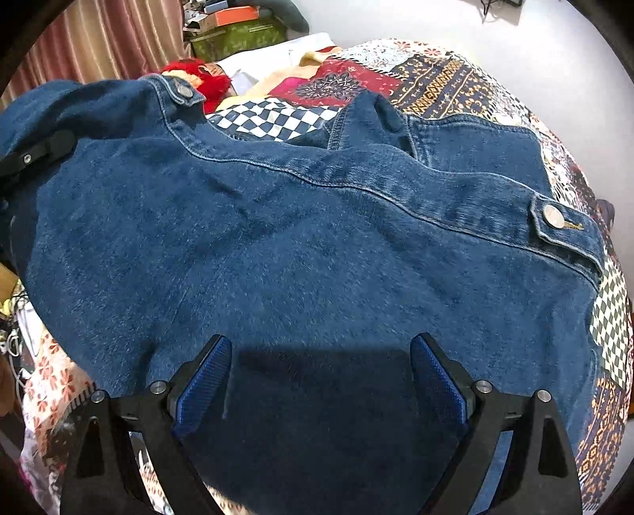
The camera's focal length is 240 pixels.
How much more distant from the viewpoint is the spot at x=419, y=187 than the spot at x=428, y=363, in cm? 4.3 centimeters
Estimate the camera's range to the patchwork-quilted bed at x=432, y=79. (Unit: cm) 30.2 centimeters
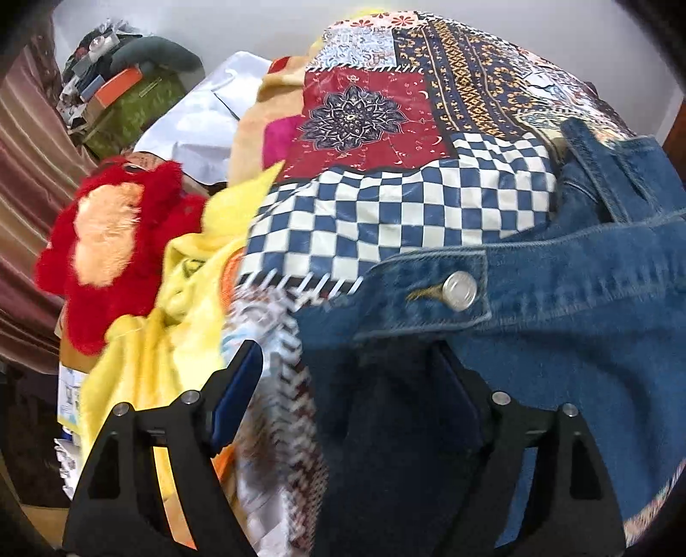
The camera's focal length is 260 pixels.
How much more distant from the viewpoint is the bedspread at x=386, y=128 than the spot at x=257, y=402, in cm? 9.0 centimeters
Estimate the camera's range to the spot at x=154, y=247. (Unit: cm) 26.0 centimeters
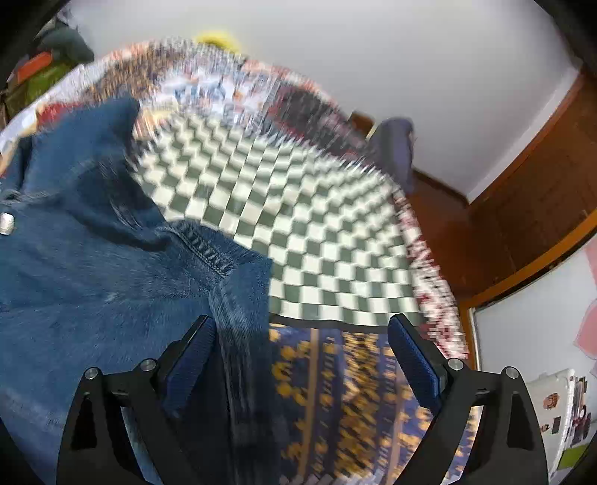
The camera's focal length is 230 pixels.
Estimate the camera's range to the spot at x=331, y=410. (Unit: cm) 12.0 centimeters
